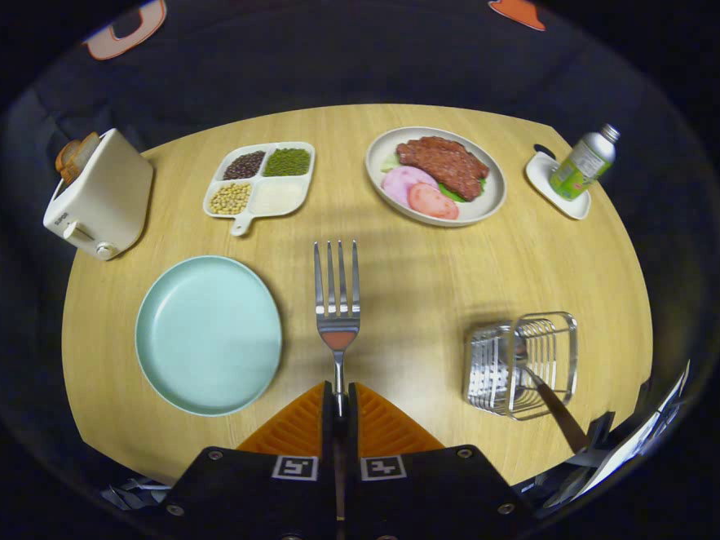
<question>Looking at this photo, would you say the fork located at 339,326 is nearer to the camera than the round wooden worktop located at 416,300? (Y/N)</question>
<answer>Y.</answer>
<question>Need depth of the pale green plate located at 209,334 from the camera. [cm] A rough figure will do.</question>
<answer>Close to 28 cm.</answer>
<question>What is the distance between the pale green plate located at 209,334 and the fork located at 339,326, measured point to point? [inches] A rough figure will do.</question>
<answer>roughly 8 in</answer>
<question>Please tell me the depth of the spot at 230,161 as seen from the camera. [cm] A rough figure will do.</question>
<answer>I'd say 39 cm.</answer>
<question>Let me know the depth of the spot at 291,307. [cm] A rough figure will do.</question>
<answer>30 cm or so.</answer>
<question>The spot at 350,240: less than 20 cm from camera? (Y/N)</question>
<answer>N.</answer>
